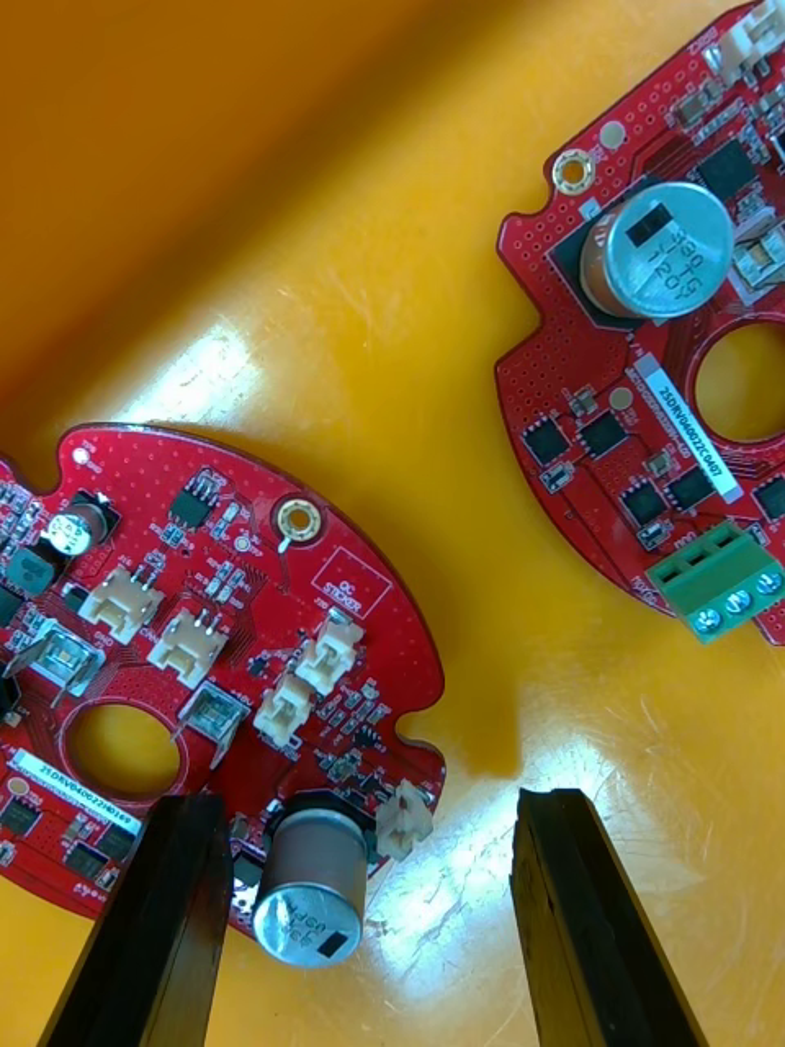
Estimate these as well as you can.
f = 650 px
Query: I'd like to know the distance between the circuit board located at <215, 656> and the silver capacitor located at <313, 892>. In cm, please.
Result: around 3.5 cm
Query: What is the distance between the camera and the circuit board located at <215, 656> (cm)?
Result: around 9.5 cm
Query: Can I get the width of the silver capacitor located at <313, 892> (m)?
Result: around 0.015 m
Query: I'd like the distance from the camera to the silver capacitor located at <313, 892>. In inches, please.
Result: around 3.4 in
